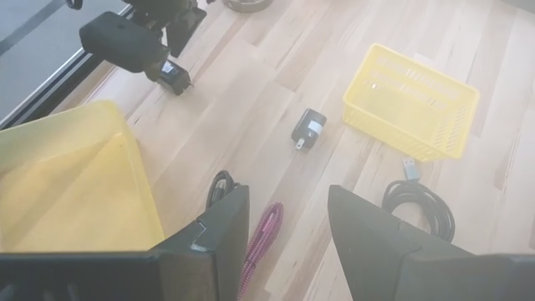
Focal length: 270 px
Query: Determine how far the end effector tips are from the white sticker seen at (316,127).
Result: 25.2 cm.
